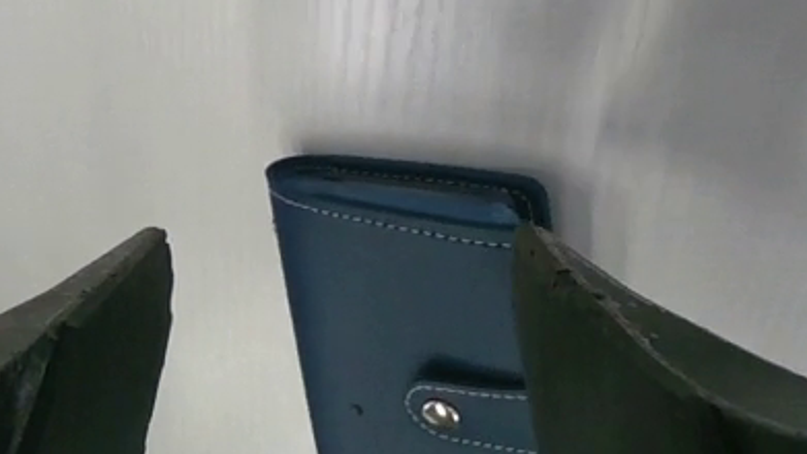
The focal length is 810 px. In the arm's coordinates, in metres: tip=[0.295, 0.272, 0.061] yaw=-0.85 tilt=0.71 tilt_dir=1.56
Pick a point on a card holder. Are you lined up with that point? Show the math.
Card holder: at (397, 256)
Spot straight below the gripper: (457, 151)
Gap right in the picture ~ -0.007 m
Gap up in the picture ~ -0.023 m
Picture right, in the arm's axes = (cos(yaw), sin(yaw)) = (cos(-0.85), sin(-0.85)) = (0.660, -0.751)
Picture up, in the arm's axes = (-sin(yaw), cos(yaw)) = (0.751, 0.660)
Move = gap right * picture right + gap up * picture up = -0.007 * (0.660, -0.751) + (-0.023) * (0.751, 0.660) = (-0.022, -0.010) m
Target = tip + move = (0.295, 0.272) + (-0.022, -0.010) = (0.273, 0.262) m
Distance to move = sqrt((-0.022)**2 + (-0.010)**2) = 0.024 m
Lined up (within 0.02 m)? 0.024 >= 0.02, so no
